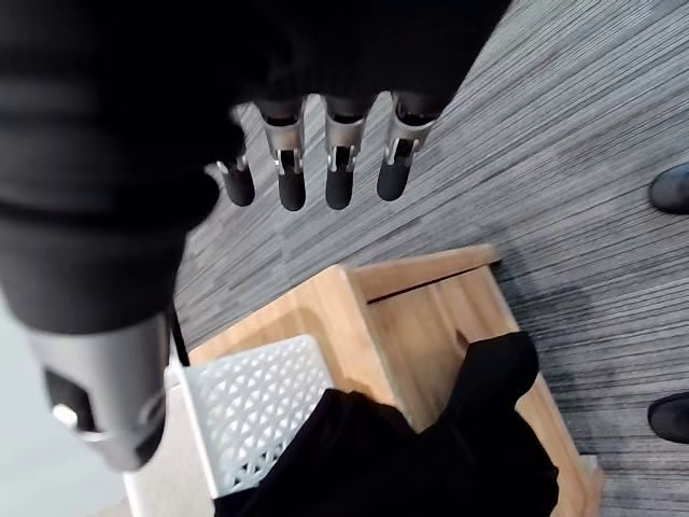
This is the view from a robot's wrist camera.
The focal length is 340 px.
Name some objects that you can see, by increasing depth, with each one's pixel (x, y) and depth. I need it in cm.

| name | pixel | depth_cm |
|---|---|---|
| white plastic basket | [247, 407] | 35.6 |
| black cloth | [112, 114] | 56.6 |

